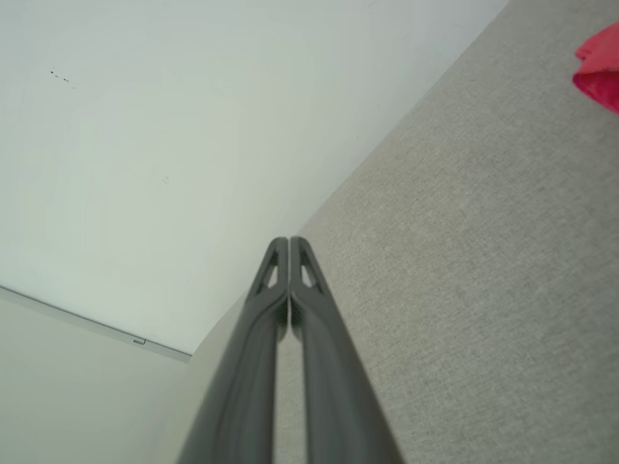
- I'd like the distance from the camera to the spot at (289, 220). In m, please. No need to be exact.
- about 0.74 m
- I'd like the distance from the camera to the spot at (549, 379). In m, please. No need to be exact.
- about 0.16 m
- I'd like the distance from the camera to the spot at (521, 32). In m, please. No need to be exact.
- about 0.30 m
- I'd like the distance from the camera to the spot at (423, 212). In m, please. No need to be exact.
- about 0.28 m
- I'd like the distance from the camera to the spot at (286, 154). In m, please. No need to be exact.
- about 0.65 m
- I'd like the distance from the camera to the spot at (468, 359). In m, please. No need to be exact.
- about 0.19 m
